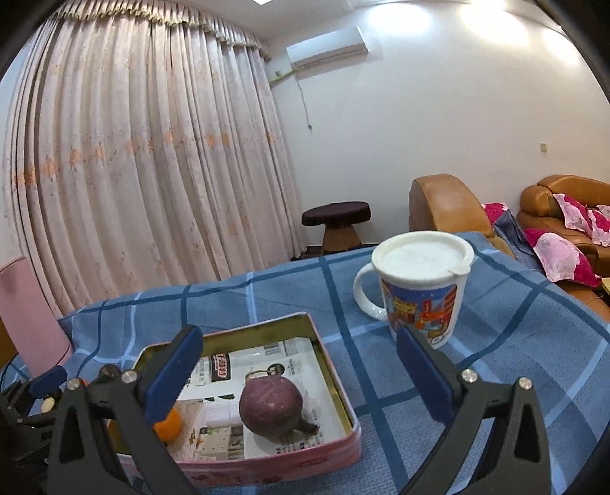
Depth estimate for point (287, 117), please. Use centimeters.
223.7 cm.
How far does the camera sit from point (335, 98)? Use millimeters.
1954 mm.
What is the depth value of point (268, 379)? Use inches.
6.1 in.
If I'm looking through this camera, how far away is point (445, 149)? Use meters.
1.728 m.
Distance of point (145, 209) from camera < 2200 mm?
Yep.
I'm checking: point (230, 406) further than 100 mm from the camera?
Yep.
